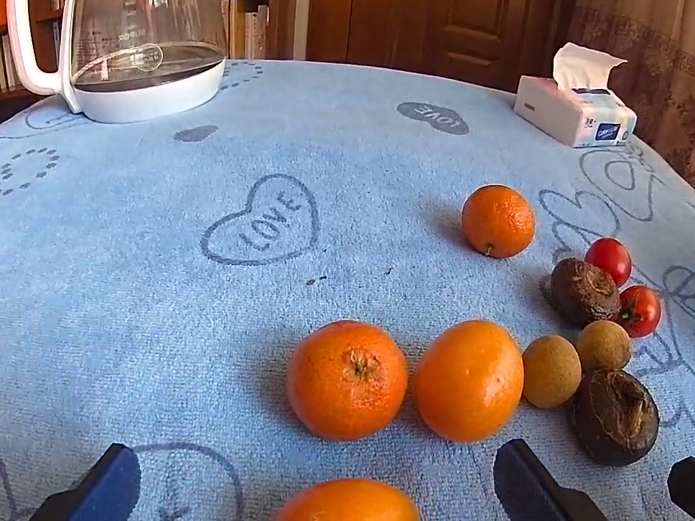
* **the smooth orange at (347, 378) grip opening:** 3.8 cm.
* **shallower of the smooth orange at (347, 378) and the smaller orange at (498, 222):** The smooth orange.
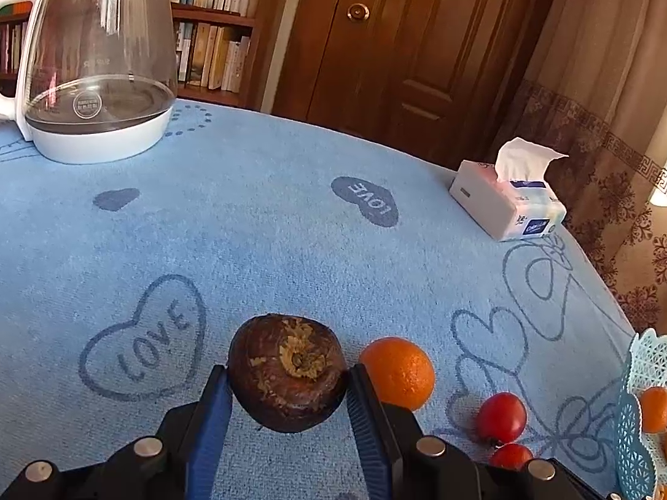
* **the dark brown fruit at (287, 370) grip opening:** 3.8 cm.
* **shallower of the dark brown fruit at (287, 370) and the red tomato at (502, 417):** The dark brown fruit.
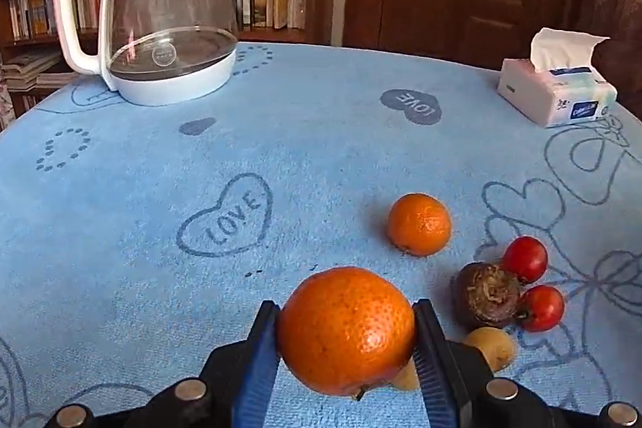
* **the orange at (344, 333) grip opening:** 3.6 cm.
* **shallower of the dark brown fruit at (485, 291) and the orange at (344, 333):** The orange.
